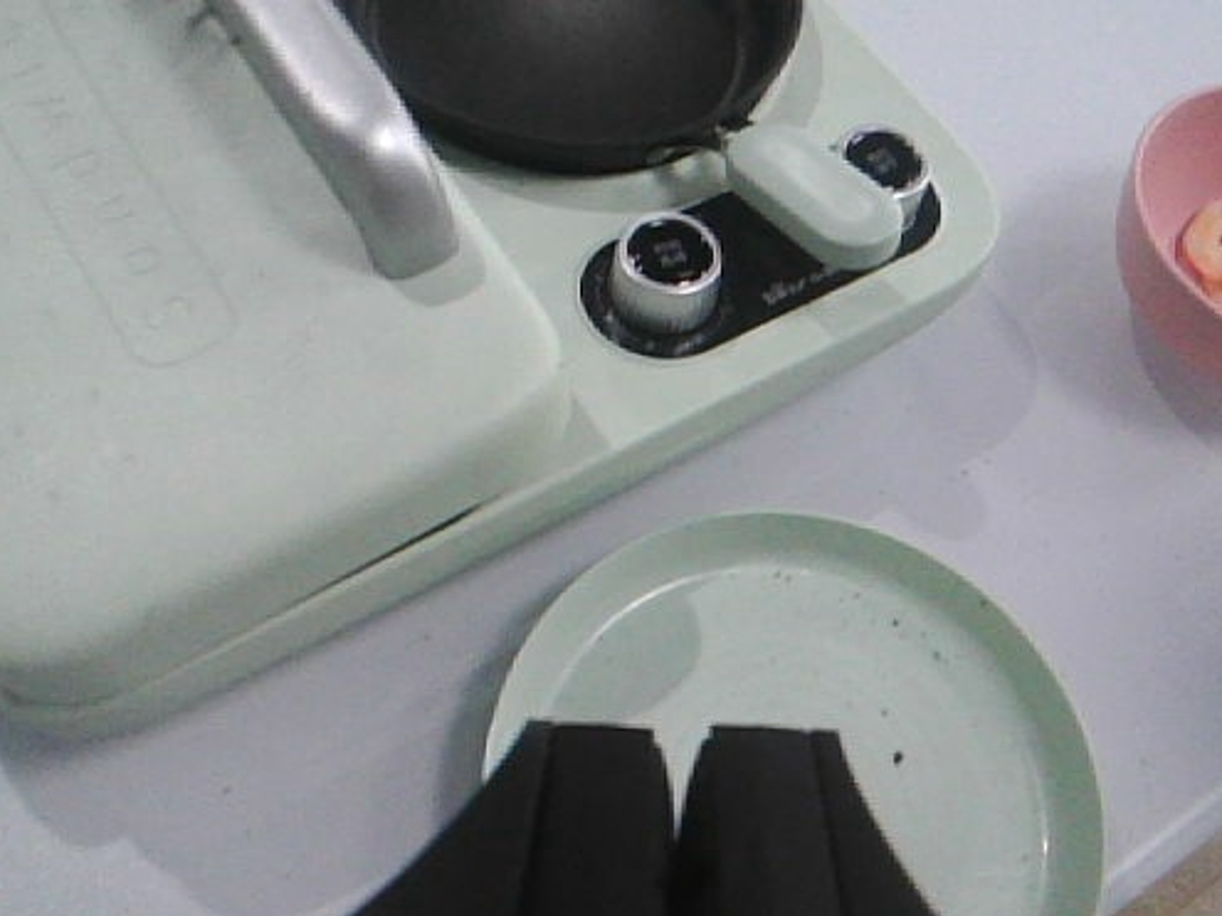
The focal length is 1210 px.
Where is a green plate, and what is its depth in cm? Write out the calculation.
Location: (739, 618)
Endpoints: (566, 591), (1102, 854)
Size in pixels = sqrt((1102 - 566)**2 + (854 - 591)**2) = 597 px
Actual size ~ 18.0 cm
Depth = focal length * actual size / size in pixels = 1210 * 18.0 / 597 = 36.5 cm
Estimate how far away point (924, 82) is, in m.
0.534
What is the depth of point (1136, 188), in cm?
43.1
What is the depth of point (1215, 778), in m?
0.399
